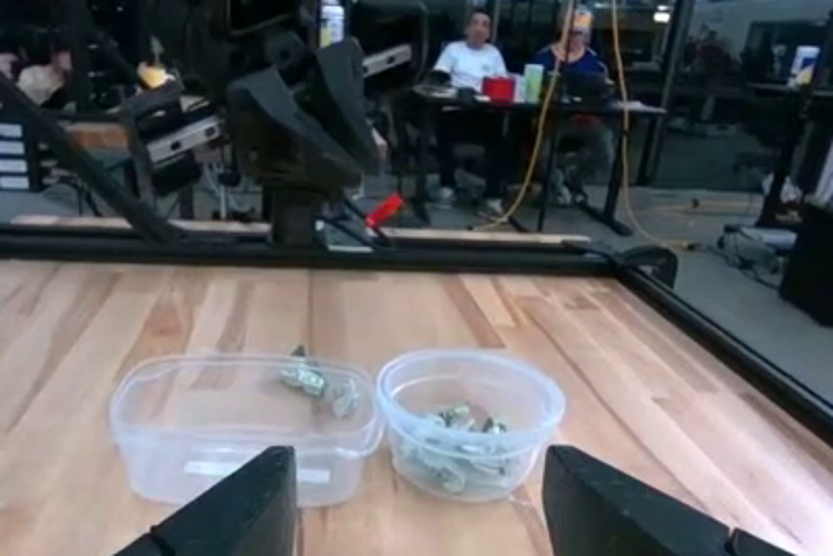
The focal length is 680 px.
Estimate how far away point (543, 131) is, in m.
3.49
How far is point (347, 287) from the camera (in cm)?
67.8
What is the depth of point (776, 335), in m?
2.71
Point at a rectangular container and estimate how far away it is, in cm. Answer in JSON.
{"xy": [247, 422], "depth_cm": 43.5}
